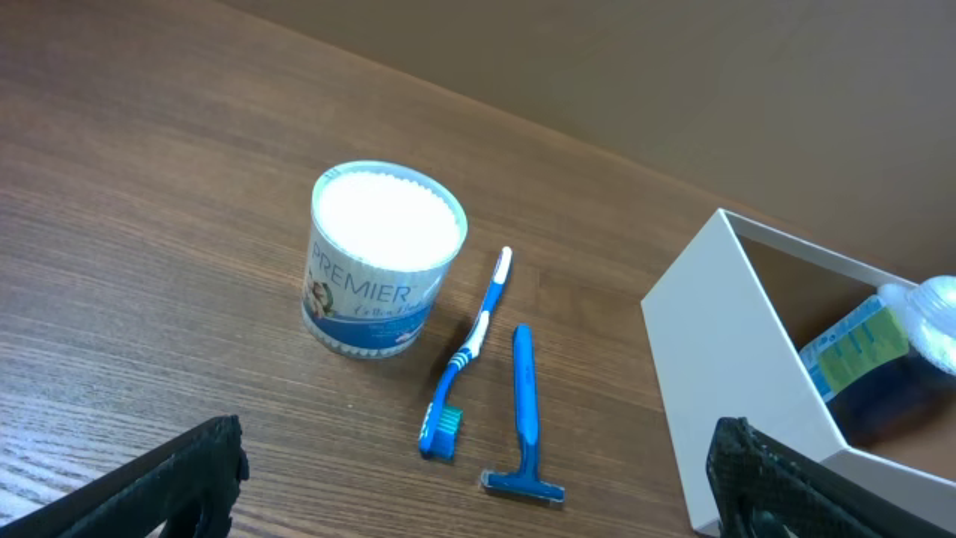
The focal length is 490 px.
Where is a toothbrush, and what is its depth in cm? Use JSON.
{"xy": [442, 417], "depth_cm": 25.3}
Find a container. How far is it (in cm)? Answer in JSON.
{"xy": [366, 298], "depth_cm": 23.8}
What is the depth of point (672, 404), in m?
0.319
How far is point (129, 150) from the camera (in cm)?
32.7
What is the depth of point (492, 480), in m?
0.241
